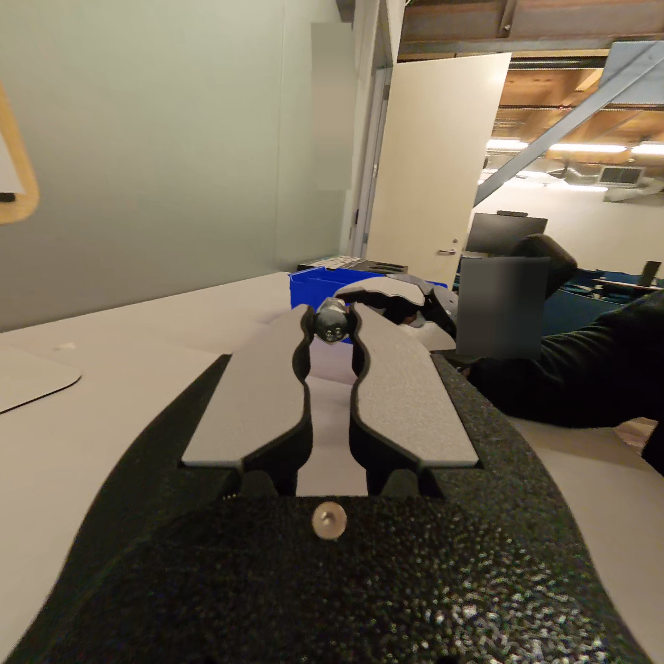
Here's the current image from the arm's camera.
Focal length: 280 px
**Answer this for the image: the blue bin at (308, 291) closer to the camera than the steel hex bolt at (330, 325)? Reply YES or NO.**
NO

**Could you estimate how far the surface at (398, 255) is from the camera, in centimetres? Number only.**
284.7

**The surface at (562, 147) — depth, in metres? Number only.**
4.464

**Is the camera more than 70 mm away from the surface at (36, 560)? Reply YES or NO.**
YES

